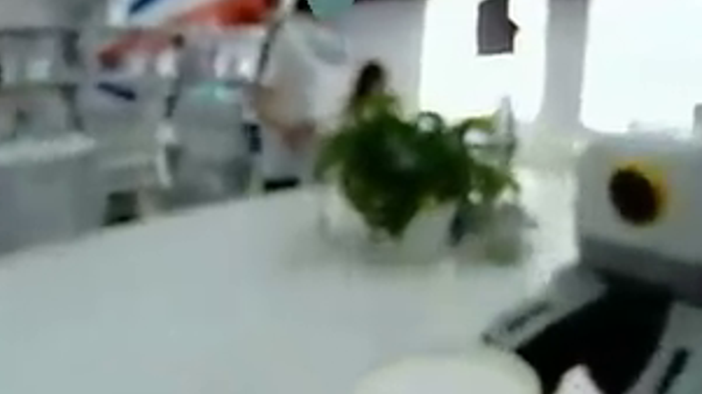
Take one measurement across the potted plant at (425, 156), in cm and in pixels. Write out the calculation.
Physical span: about 26.4 cm
Opposite edges: (359, 218), (463, 121)
Apparent span = sqrt((463 - 359)^2 + (218 - 121)^2) = 142 px
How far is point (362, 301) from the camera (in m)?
0.761
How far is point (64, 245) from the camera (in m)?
0.934
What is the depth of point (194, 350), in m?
0.586
